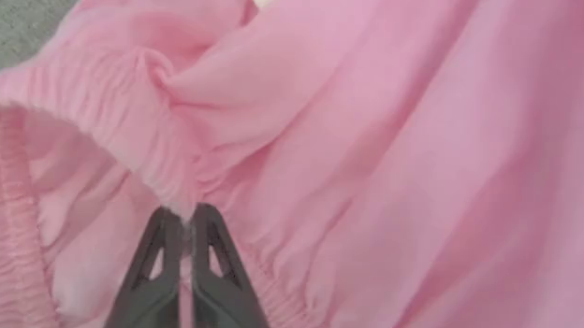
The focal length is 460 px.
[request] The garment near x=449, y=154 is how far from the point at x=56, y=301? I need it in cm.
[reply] 10.8 centimetres
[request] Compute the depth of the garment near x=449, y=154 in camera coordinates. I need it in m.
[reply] 0.130 metres
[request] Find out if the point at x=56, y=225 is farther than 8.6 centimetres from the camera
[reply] Yes
